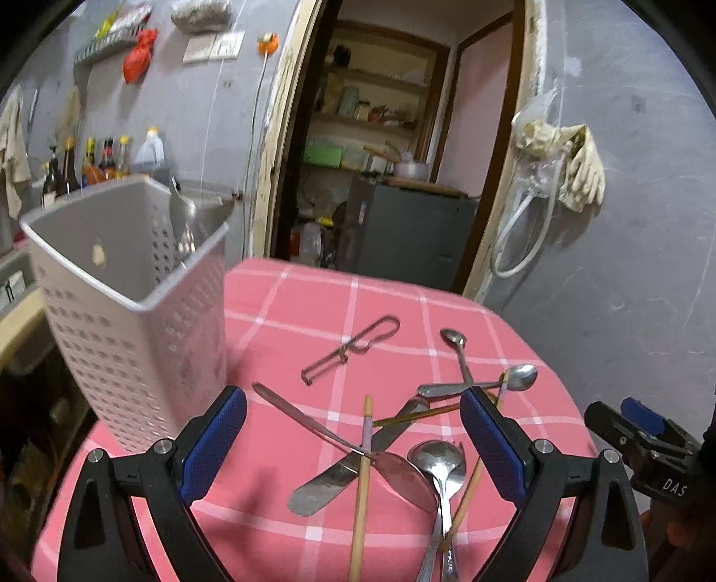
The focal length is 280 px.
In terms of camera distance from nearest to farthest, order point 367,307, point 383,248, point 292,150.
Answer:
point 367,307
point 383,248
point 292,150

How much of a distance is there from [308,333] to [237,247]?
54.4cm

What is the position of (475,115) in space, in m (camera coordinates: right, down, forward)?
(0.653, -1.062, 1.109)

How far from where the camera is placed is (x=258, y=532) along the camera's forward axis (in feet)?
0.385

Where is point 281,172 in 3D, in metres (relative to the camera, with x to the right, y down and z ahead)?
(-0.209, -0.403, 0.706)

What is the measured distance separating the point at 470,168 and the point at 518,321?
868 mm

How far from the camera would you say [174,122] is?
0.499 metres

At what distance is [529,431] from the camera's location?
0.684ft

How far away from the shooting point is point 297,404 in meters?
0.220

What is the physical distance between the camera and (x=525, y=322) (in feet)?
2.482

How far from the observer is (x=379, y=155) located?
133.7 cm

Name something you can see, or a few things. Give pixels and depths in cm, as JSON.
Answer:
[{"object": "white perforated utensil basket", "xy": [134, 305], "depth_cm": 7.3}, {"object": "peeler", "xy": [351, 346], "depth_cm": 29.4}, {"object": "hose", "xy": [551, 200], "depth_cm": 55.9}, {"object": "pink checked tablecloth", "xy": [287, 314], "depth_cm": 32.3}, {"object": "knife", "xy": [353, 458], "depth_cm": 18.4}, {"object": "metal utensil", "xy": [184, 224], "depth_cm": 15.4}]

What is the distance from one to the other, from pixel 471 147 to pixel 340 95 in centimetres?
100.2

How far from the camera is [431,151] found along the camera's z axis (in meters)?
1.611

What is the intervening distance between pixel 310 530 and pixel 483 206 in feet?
3.158

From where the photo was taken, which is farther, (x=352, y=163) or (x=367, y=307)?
(x=352, y=163)

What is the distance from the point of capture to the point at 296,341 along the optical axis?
28.8cm

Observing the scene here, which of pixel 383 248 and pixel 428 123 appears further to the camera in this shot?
pixel 428 123
